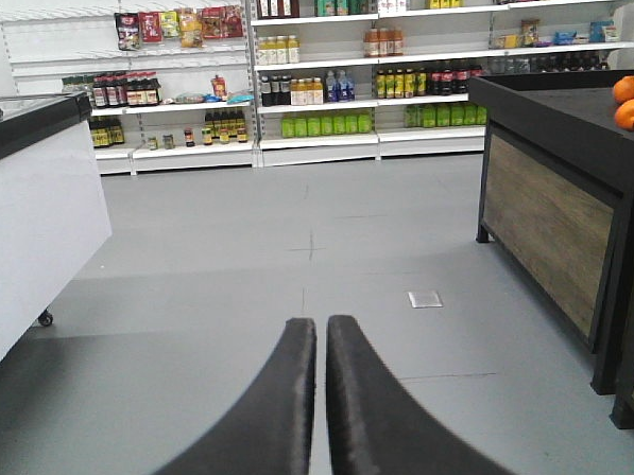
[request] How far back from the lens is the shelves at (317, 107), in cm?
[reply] 383.1
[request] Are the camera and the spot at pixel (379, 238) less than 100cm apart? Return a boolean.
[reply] False
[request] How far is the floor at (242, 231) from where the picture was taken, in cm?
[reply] 276.6
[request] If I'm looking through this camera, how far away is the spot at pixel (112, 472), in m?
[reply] 1.333
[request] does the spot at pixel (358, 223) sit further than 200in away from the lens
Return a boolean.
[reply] False
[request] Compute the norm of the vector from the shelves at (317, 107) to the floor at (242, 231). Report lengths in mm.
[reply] 1463
